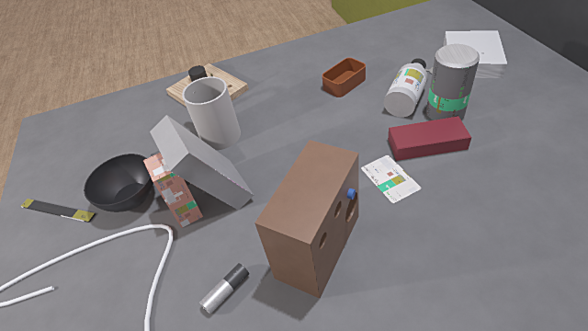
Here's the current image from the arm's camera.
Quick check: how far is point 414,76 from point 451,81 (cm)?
9.2
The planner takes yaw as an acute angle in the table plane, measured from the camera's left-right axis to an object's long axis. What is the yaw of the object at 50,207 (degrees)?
17
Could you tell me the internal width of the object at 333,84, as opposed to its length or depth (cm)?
4.8
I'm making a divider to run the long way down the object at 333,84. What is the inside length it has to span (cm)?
8.1
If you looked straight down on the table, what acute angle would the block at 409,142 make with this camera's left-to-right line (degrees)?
6
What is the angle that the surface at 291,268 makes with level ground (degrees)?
90
